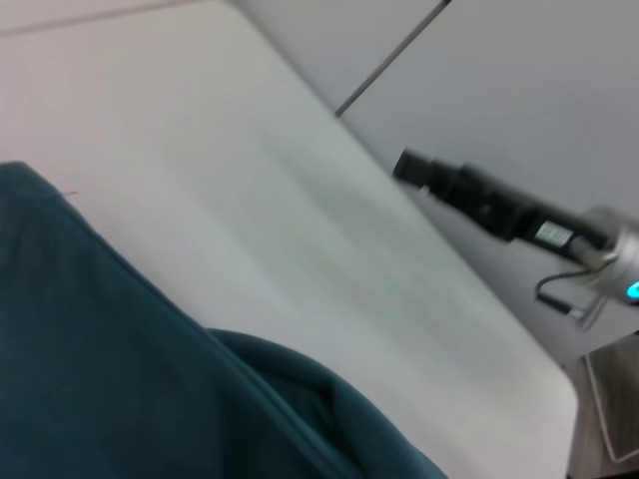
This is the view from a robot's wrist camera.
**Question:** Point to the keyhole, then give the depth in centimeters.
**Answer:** Keyhole not visible.

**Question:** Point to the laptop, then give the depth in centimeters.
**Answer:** Not in view.

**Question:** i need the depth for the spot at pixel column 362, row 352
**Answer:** Approximately 48.5 centimetres.

